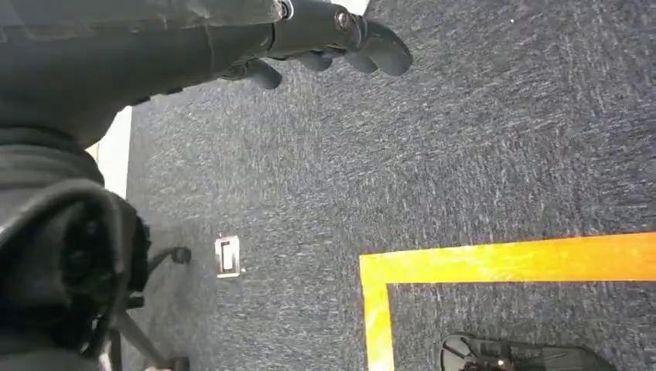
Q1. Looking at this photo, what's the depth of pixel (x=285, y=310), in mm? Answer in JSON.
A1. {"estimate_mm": 802}

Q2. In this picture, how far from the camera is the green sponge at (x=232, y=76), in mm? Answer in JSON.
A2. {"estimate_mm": null}

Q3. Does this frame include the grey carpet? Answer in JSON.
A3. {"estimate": true}

